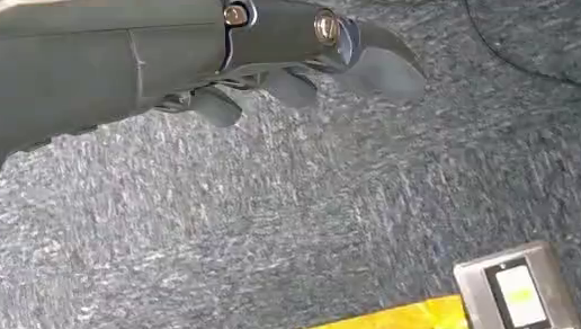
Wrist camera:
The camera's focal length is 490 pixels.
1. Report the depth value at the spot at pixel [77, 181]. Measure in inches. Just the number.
32.0
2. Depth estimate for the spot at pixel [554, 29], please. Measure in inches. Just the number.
25.3
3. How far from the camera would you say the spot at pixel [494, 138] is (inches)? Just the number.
25.1
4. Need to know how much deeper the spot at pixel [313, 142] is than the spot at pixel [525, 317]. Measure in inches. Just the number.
4.5
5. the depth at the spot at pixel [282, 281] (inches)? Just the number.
27.0
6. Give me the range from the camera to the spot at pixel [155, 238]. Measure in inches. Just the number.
29.7
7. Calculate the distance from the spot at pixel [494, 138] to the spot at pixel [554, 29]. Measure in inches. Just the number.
6.1
